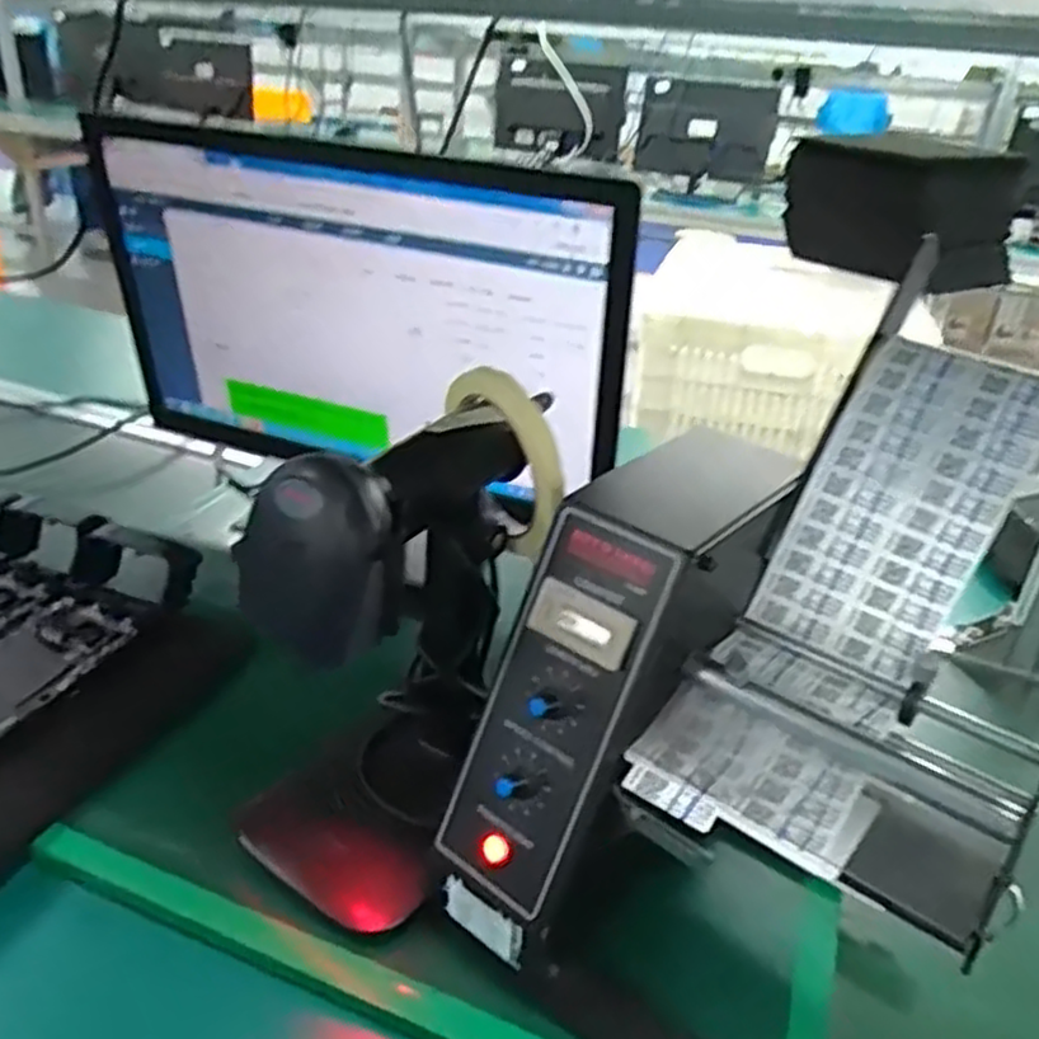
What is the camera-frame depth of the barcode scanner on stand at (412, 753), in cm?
45.8
